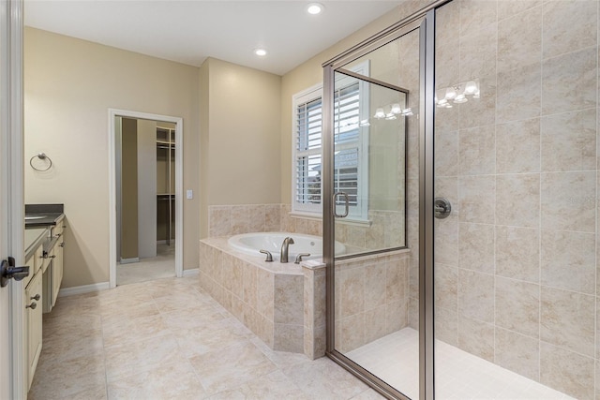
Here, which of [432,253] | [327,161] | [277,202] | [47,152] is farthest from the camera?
[277,202]

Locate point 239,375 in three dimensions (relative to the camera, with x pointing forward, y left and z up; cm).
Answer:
(188, 37, -106)

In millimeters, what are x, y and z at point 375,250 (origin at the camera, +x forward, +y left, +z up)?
(2217, -538, -361)

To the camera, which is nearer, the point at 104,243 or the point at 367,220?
the point at 367,220

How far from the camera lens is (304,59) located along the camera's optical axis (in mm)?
3768

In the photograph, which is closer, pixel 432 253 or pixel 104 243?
pixel 432 253

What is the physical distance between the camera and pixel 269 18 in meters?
2.88

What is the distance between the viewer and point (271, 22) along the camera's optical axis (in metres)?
2.96

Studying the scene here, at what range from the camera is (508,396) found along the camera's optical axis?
1.75 metres

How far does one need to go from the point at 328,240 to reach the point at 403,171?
2.29 ft

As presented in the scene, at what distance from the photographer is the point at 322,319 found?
2096mm

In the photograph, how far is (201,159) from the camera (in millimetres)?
3955

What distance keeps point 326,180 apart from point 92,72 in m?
2.98

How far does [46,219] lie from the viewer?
2590 mm

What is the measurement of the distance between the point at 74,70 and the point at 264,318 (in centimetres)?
323

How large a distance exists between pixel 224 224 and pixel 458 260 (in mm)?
2638

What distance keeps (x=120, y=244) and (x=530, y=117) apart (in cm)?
516

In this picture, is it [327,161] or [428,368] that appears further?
[327,161]

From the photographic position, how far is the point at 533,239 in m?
1.84

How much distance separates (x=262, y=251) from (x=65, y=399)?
4.85 ft

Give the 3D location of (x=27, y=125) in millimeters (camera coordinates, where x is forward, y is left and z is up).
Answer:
(3045, 2668, 735)

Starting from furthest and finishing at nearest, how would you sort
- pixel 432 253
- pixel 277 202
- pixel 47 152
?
1. pixel 277 202
2. pixel 47 152
3. pixel 432 253

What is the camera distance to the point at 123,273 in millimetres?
4141
